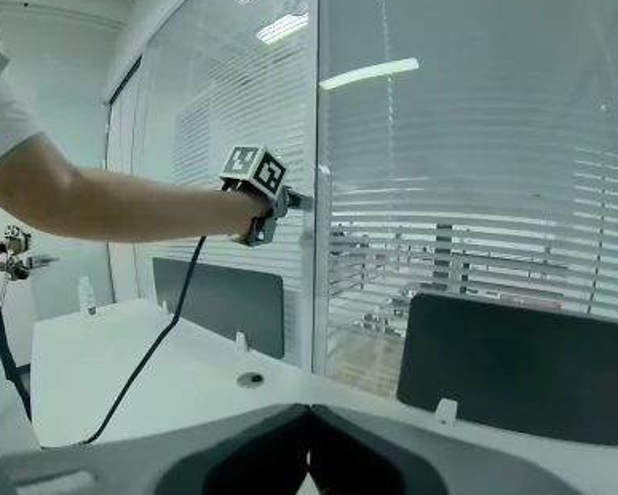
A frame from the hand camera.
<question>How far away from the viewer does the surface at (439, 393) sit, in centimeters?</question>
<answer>37.5 cm</answer>
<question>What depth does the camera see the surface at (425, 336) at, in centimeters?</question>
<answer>39.7 cm</answer>
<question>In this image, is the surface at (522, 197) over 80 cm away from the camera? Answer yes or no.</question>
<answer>No</answer>
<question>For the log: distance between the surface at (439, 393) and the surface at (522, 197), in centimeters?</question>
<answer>39.0 cm</answer>
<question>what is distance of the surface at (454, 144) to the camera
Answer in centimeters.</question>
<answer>39.8 cm</answer>
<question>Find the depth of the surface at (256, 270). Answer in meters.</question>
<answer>0.660 m</answer>
